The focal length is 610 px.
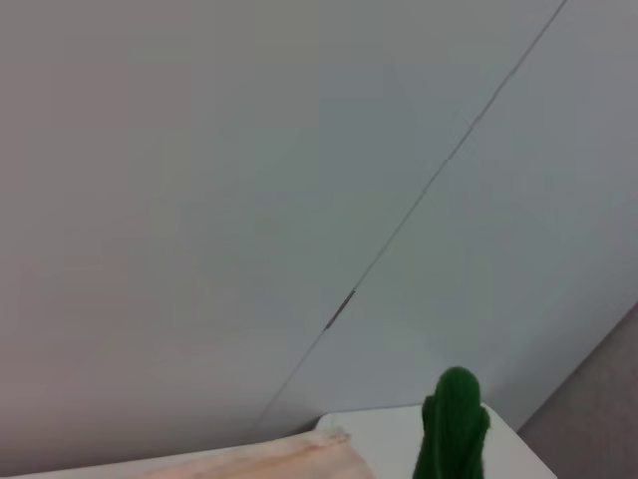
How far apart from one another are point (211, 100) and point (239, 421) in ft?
1.051

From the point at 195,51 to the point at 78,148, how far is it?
0.074 metres

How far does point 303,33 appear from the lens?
12.72 inches

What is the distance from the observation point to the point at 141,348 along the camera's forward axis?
408mm

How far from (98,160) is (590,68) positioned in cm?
38.3

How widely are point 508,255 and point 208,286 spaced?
0.340 metres

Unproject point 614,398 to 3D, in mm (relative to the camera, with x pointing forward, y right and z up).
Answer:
(1090, 536, -278)

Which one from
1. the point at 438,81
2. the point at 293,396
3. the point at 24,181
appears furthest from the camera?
the point at 293,396

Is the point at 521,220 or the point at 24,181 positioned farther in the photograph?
the point at 521,220

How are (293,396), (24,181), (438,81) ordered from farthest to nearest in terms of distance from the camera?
(293,396)
(438,81)
(24,181)

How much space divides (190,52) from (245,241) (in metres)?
0.137

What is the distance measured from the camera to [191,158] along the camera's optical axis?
0.335 metres

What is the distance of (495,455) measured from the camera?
0.775 meters

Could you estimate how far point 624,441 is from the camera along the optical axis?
1.080m

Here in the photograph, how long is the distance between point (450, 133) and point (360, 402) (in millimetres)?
329

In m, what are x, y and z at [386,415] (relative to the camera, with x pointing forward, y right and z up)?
(0.683, 0.083, -0.195)

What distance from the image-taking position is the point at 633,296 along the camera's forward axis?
943mm

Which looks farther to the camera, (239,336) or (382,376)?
(382,376)

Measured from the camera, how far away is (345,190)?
418mm

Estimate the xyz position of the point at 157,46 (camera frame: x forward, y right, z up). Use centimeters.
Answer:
(28.6, -7.3, 9.2)

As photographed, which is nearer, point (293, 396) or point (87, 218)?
point (87, 218)

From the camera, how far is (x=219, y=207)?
0.367m

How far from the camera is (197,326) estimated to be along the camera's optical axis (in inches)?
16.75
